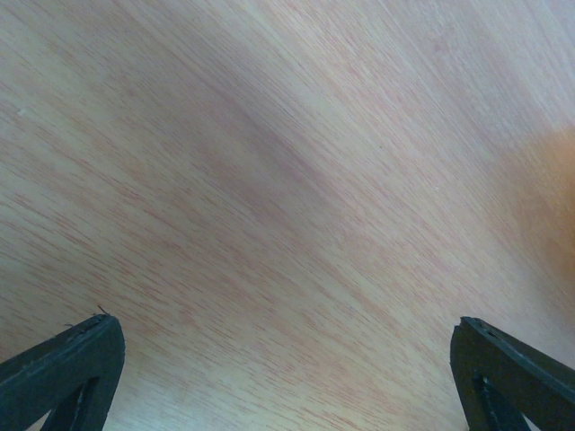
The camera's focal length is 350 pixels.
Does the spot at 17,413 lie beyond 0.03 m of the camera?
yes
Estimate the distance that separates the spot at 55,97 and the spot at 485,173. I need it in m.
0.230 m
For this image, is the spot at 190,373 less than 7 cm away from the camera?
no
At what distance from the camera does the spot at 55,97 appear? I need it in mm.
106 mm
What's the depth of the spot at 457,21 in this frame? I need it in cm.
22.6 cm
